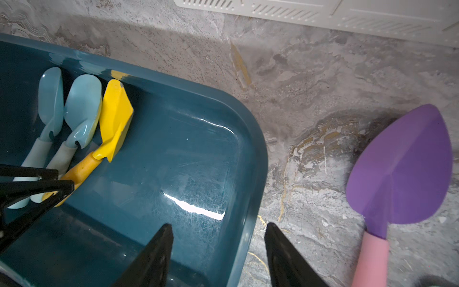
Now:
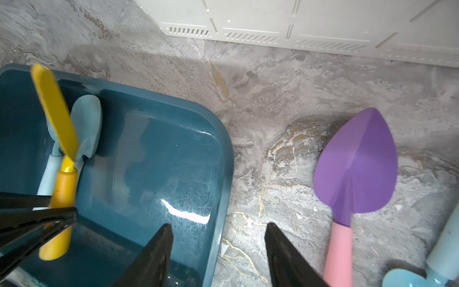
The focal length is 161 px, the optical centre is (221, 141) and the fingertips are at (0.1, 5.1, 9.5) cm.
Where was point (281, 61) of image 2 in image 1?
[317, 43]
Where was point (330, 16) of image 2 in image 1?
out of view
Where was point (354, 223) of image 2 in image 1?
[389, 234]
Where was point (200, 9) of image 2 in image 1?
out of view
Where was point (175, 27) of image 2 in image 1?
out of view
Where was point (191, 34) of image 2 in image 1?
[209, 5]
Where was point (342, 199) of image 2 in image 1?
[380, 208]
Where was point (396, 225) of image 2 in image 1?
[437, 239]
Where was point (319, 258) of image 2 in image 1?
[344, 269]
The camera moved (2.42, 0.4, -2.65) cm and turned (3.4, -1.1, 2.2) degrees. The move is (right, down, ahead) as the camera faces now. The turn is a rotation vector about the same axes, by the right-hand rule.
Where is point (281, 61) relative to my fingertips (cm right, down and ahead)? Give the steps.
Match in image 1: (317, 43)
Lens distortion: small
With the camera's turn undone = (317, 43) rotated by (-3.4, 1.1, -2.2) degrees = (314, 51)
Parallax in x = 314 - 281 = 33 px
Pixels from centre = 314 - 221 = 93 px
Depth = (focal length × move right - pixels from centre × move ahead) / parallax = (161 × 2.42 - 93 × (-2.65)) / 33 = (389.62 - (-246.45)) / 33 = 636.07 / 33 = 19.3 cm
Right of the camera ≈ 7.3 cm
Down from the camera ≈ -9.1 cm
From the fingertips = (right, down, depth) - fingertips = (7.3, -9.1, 19.3) - (0.1, 5.1, 9.5) = (7.2, -14.2, 9.8) cm
Would closing now pinch that exact spot? no
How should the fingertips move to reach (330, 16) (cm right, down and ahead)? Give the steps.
Match in image 1: out of view, so can't triangulate
Depth ≈ 13.6 cm
Right of the camera ≈ 9.3 cm
Down from the camera ≈ -9.9 cm
From the fingertips = (right, down, depth) - fingertips = (9.3, -9.9, 13.6) - (0.1, 5.1, 9.5) = (9.2, -15.0, 4.1) cm
Would closing now pinch that exact spot? no
